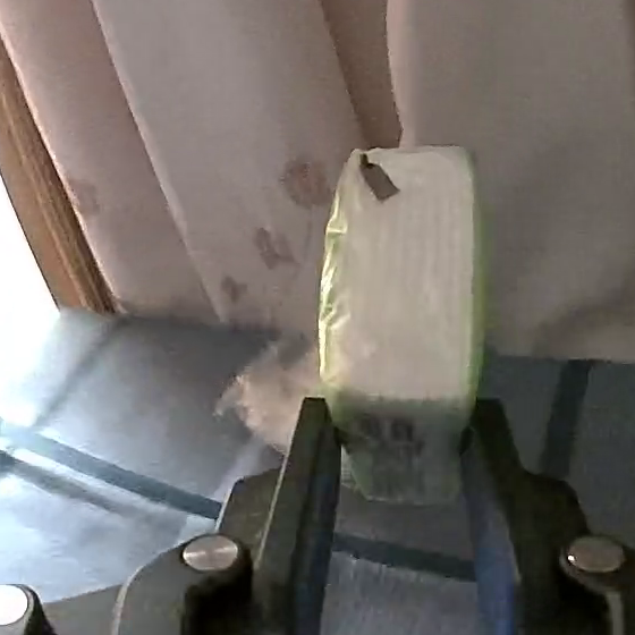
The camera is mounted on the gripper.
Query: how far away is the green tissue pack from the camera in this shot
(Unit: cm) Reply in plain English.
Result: Approximately 11.0 centimetres.
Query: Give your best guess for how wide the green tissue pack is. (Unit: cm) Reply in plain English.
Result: Probably around 2.6 centimetres.
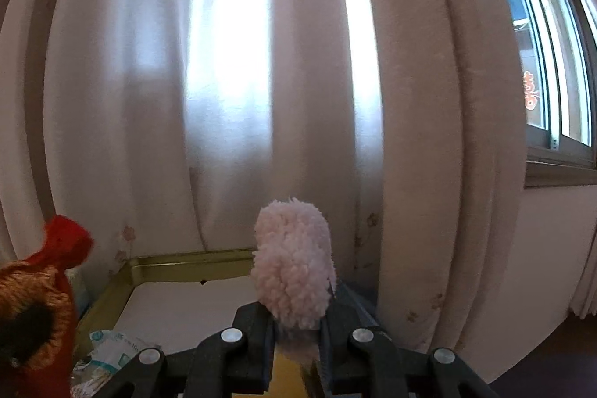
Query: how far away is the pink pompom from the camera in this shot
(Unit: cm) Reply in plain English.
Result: Approximately 9.3 centimetres.
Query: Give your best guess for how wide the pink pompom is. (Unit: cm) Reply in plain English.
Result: Probably around 3.2 centimetres.
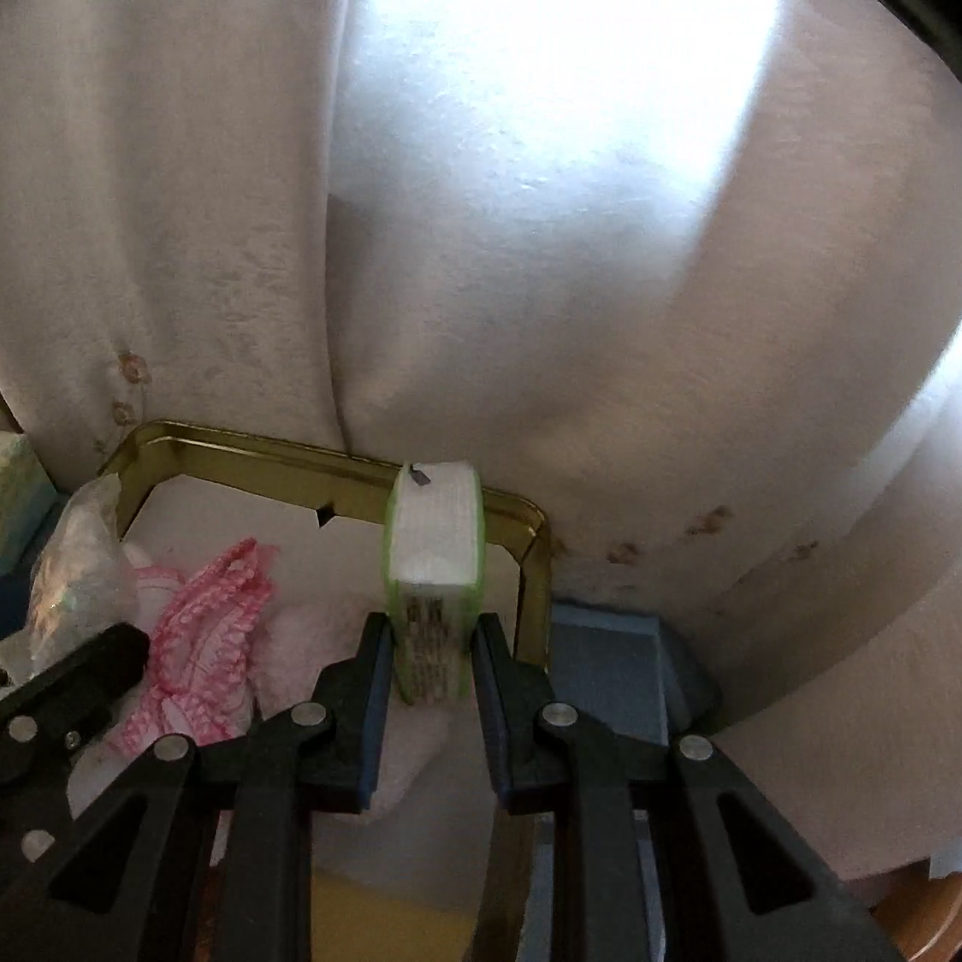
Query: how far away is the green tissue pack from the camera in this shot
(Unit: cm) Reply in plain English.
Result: Approximately 10.4 centimetres.
